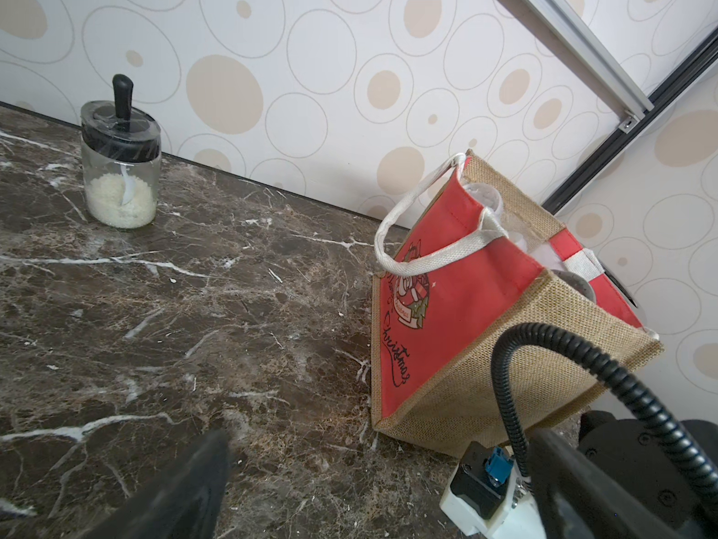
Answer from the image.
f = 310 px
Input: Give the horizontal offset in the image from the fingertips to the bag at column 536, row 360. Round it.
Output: 14 centimeters to the right
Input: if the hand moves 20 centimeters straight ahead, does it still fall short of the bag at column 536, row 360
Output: No
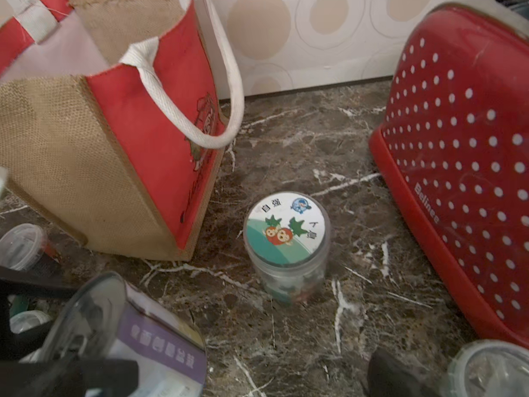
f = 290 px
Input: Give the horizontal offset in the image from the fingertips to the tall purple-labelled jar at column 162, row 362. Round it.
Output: 4 centimeters to the left
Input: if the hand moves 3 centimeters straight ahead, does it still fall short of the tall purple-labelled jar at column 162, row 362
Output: Yes
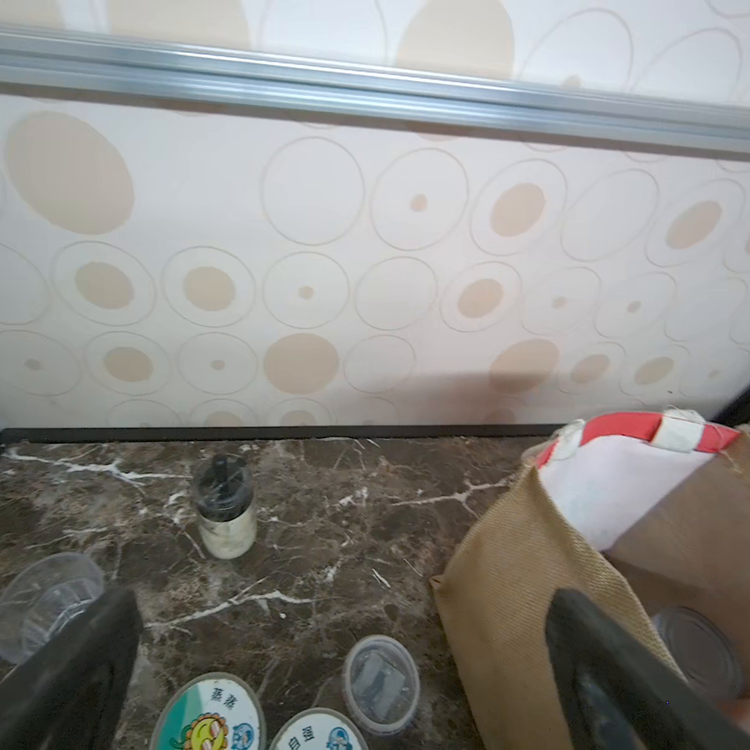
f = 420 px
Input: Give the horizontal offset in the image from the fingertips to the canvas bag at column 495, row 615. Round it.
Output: 13 centimeters to the right
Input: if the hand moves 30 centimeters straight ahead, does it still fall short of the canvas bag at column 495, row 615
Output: No
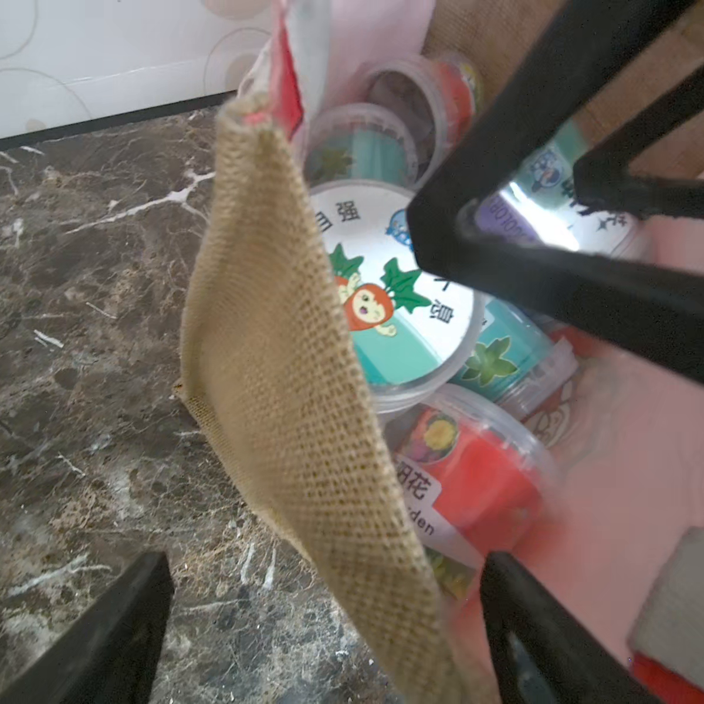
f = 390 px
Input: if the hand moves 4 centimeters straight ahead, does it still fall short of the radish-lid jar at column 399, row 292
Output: Yes
